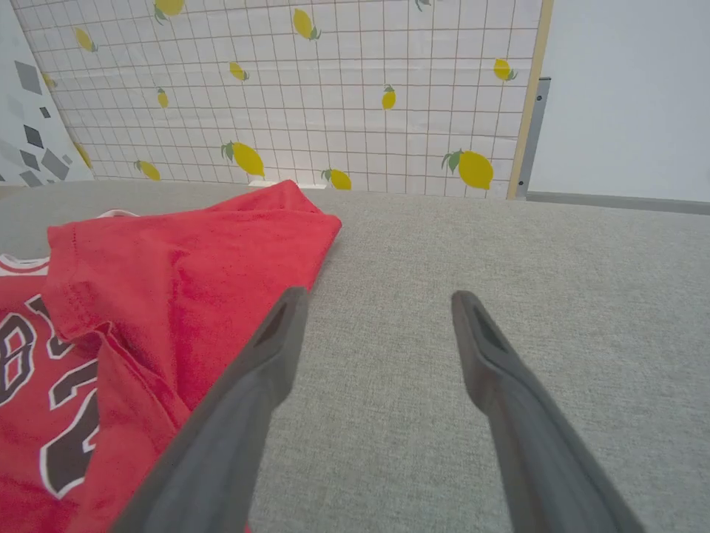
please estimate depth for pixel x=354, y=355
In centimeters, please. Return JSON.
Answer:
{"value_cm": 21.0}
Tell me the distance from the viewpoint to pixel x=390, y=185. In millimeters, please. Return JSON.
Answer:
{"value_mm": 911}
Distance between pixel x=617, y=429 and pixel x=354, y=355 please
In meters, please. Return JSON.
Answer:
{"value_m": 0.133}
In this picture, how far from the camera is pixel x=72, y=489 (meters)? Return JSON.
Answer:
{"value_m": 0.155}
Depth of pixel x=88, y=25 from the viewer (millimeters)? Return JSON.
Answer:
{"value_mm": 870}
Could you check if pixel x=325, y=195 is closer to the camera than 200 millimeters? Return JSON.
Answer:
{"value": false}
